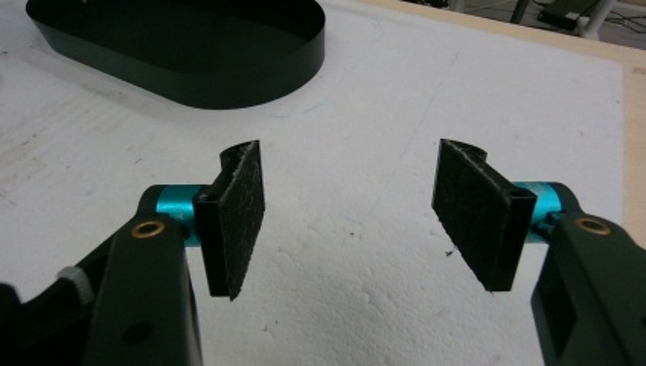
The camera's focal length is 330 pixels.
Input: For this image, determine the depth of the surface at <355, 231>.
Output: About 175 mm
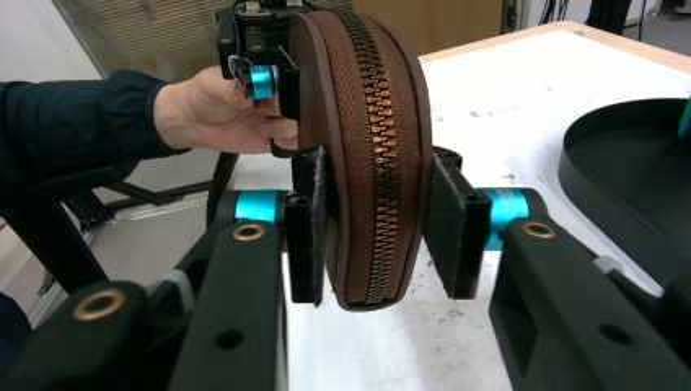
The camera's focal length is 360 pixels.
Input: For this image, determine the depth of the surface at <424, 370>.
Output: About 196 mm
